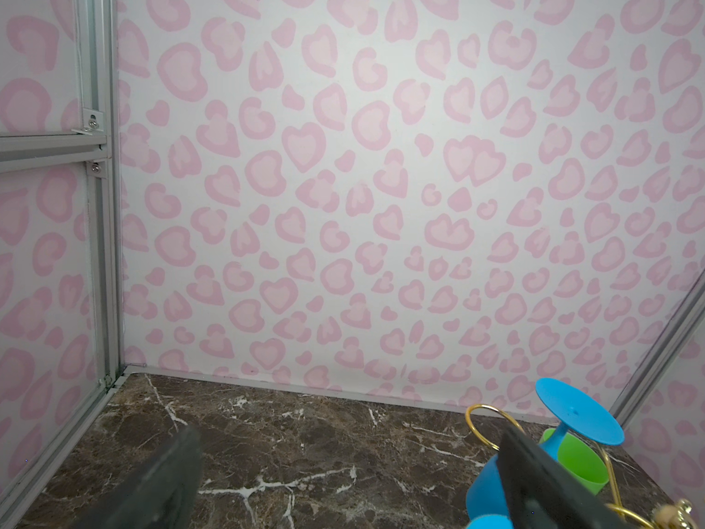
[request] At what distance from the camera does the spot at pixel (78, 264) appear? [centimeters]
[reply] Around 48.5 cm
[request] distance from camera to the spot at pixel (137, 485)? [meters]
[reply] Around 0.069 m
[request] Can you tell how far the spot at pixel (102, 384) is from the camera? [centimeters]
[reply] Around 57.7 cm
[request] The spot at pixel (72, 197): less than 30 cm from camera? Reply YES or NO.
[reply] NO
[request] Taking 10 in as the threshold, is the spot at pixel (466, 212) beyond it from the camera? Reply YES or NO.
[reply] YES
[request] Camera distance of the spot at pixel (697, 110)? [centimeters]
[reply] Around 58.0 cm
